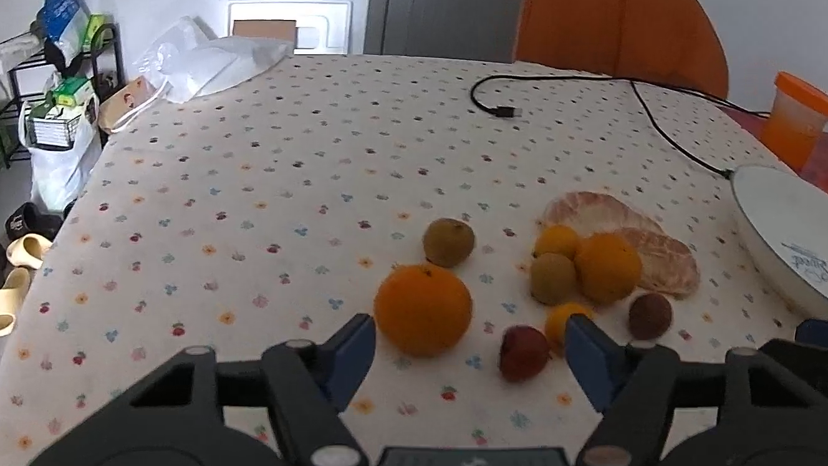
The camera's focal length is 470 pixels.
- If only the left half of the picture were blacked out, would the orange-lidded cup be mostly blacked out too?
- No.
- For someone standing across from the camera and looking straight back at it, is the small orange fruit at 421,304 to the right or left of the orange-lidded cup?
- Right.
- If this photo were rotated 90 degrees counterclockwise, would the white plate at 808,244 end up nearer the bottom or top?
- Top.
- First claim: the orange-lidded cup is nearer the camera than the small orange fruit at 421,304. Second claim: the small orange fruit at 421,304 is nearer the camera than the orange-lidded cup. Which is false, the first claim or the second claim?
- The first claim.
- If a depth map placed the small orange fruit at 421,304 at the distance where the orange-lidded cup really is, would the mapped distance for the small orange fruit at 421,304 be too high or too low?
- Too high.
